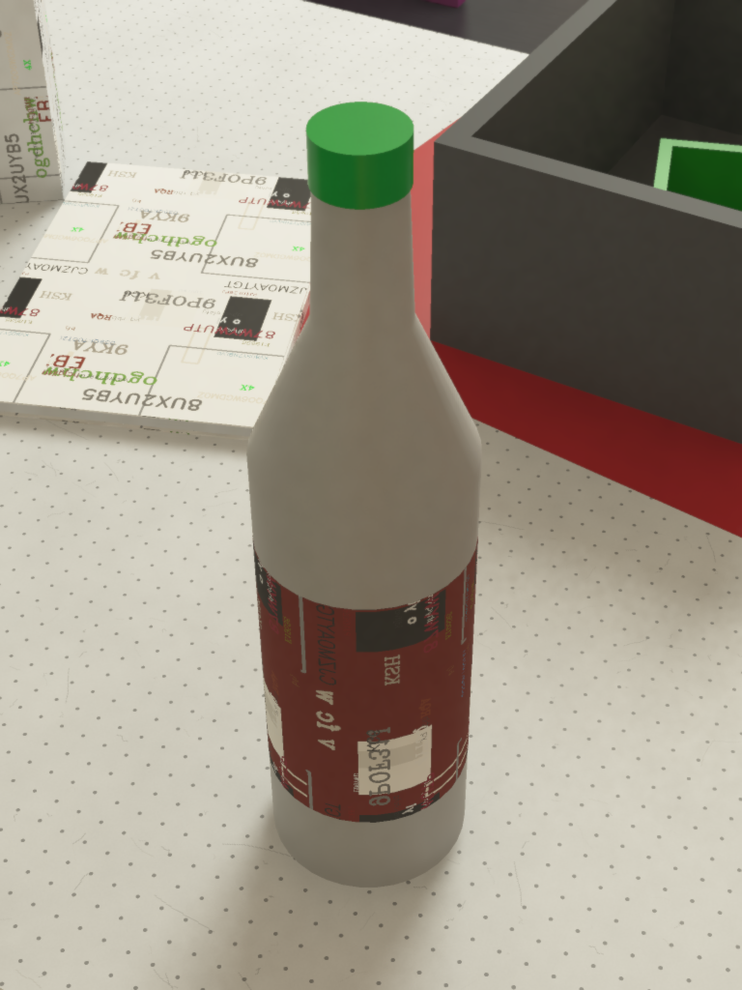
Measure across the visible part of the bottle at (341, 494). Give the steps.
Real span ≈ 7.4 cm
Edge pixels: (249, 494), (479, 494)
Span in pixels = 479 - 249 = 230 px
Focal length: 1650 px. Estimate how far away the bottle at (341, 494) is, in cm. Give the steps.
Distance = focal length * real span / span in pixels = 1650 * 7.4 / 230 = 53.1 cm
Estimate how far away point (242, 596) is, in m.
0.745
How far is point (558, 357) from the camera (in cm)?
85.1
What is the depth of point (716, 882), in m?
0.628
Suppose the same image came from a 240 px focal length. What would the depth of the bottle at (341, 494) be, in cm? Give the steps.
Distance = focal length * real span / span in pixels = 240 * 7.4 / 230 = 7.7 cm
